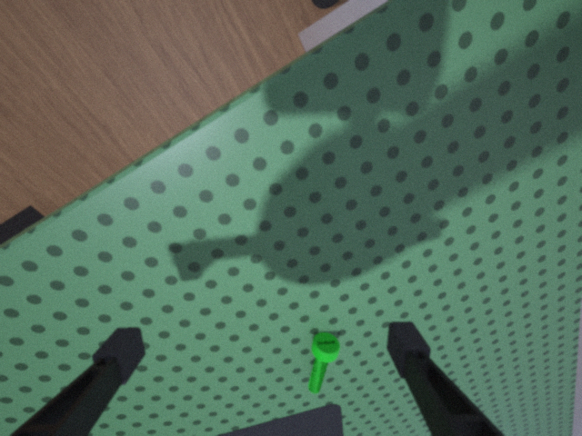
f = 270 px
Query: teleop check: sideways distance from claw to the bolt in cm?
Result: 3.4cm right, approximately.
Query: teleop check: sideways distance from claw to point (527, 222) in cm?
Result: 16.8cm right, approximately.
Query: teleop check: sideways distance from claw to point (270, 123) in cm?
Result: 0.1cm right, approximately.
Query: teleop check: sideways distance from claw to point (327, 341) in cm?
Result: 3.6cm right, approximately.
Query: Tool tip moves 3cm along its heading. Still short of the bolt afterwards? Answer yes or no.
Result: Yes
